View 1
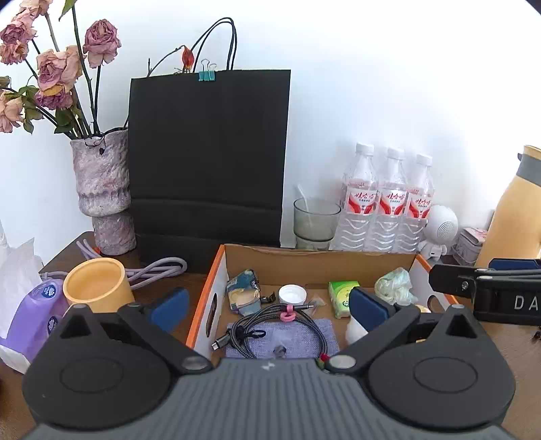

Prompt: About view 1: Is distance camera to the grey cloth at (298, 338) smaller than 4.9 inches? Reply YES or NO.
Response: NO

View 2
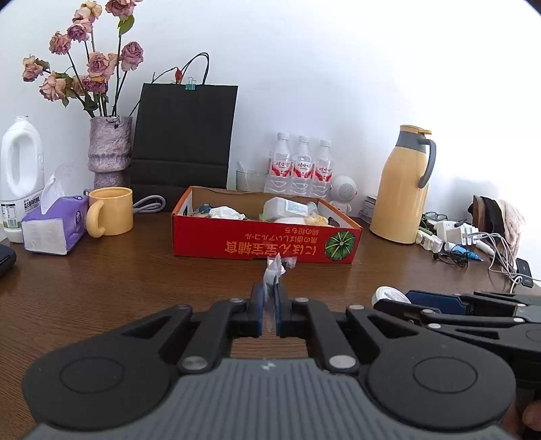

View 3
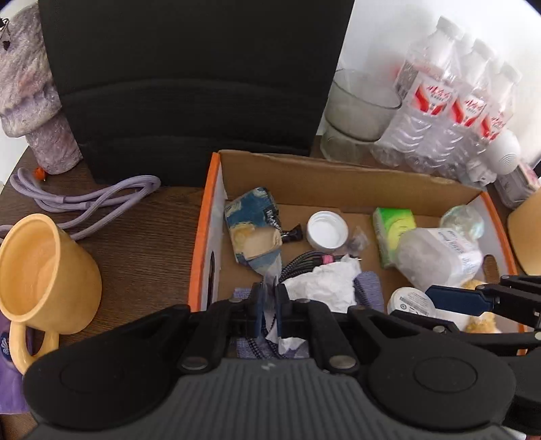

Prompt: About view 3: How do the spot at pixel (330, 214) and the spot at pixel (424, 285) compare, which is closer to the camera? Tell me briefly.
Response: Closer: the spot at pixel (424, 285)

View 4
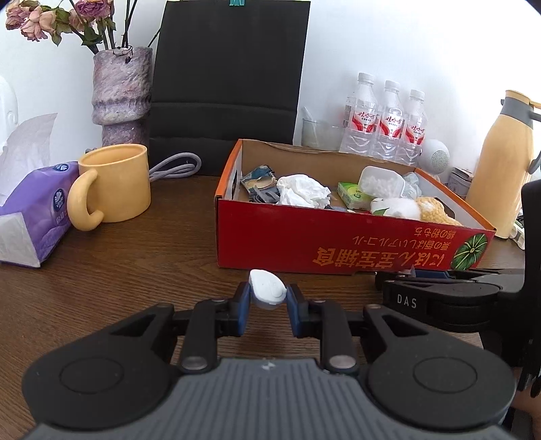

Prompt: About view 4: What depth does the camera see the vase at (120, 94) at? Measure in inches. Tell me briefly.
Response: I'd estimate 13.8 inches.

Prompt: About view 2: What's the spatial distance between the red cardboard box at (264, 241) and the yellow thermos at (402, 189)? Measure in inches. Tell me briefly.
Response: Looks like 15.9 inches.

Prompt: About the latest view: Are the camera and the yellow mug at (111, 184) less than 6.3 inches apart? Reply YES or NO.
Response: NO

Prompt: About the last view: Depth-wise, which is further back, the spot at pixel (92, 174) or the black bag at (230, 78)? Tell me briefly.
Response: The black bag at (230, 78) sits farther back.

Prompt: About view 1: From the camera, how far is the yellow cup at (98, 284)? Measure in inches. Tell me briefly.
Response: Close to 12.0 inches.

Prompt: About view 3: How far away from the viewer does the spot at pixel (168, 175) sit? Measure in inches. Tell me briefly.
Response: The depth is 10.2 inches.

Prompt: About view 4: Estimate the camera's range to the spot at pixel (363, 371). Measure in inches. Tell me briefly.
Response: Depth: 2.2 inches.

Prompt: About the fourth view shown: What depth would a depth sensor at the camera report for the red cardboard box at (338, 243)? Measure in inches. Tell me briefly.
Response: Approximately 8.5 inches.

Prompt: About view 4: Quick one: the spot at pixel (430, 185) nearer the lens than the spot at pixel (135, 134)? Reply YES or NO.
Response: YES

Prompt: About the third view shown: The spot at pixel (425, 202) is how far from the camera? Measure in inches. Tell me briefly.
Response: Close to 10.3 inches.

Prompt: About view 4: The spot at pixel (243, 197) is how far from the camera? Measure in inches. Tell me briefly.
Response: I'd say 14.1 inches.

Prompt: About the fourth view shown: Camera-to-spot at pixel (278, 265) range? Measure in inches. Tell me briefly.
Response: That's 9.0 inches.

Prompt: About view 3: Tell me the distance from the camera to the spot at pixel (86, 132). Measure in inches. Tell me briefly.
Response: Close to 7.9 inches.

